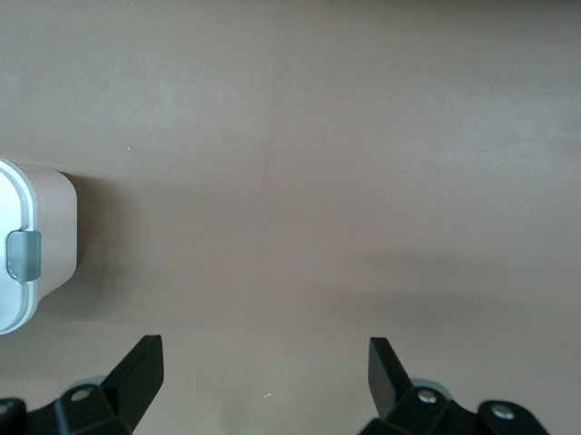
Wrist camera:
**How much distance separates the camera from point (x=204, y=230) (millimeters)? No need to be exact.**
Roughly 592 mm

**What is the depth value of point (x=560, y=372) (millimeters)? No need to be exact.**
Roughly 630 mm

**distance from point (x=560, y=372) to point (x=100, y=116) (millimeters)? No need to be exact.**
Roughly 913 mm

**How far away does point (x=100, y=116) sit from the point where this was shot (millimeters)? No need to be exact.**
Roughly 564 mm

